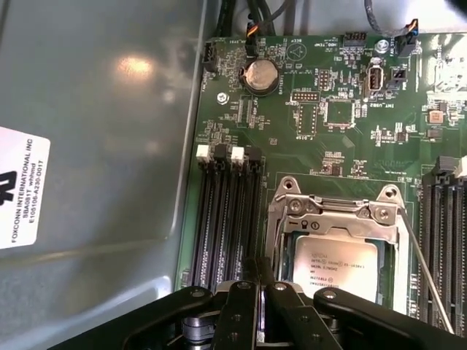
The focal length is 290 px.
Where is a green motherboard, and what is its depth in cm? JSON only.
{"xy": [343, 125], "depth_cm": 16.8}
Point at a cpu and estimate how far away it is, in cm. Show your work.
Position in the image: (334, 264)
Edges: (294, 265), (377, 271)
Size in pixels = √((377 - 294)² + (271 - 265)²) = 83 px
Physical size ≈ 4.2 cm
Depth = focal length × physical size / size in pixels = 290 × 4.2 / 83 = 14.7 cm
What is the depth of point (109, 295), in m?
0.119
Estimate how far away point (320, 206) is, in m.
0.158
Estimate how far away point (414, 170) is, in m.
0.157
